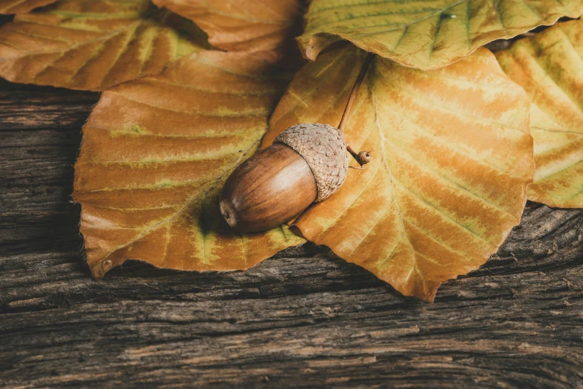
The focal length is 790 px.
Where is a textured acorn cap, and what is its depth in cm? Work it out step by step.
Position in the image: (319, 154)
Opposite edges: (299, 124), (341, 185)
Apparent span = √((341 - 299)² + (185 - 124)²) = 74 px
Physical span ≈ 1.7 cm
Depth = focal length · physical span / apparent span = 790 · 1.7 / 74 = 18.1 cm
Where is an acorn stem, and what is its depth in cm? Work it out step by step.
Position in the image: (353, 95)
Opposite edges: (353, 168), (366, 54)
Apparent span = √((366 - 353)² + (168 - 54)²) = 115 px
Physical span ≈ 2.7 cm
Depth = focal length · physical span / apparent span = 790 · 2.7 / 115 = 18.5 cm
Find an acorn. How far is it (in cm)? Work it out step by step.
Position in the image: (290, 172)
Opposite edges: (229, 224), (374, 56)
Apparent span = √((374 - 229)² + (224 - 56)²) = 222 px
Physical span ≈ 5.0 cm
Depth = focal length · physical span / apparent span = 790 · 5.0 / 222 = 17.8 cm
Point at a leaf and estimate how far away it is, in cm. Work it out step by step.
Position in the image: (418, 163)
Opposite edges: (330, 51), (487, 257)
Apparent span = √((487 - 330)² + (257 - 51)²) = 259 px
Physical span ≈ 6.1 cm
Depth = focal length · physical span / apparent span = 790 · 6.1 / 259 = 18.6 cm
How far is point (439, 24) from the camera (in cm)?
19.2
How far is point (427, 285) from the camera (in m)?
0.17
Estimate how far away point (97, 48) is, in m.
0.23
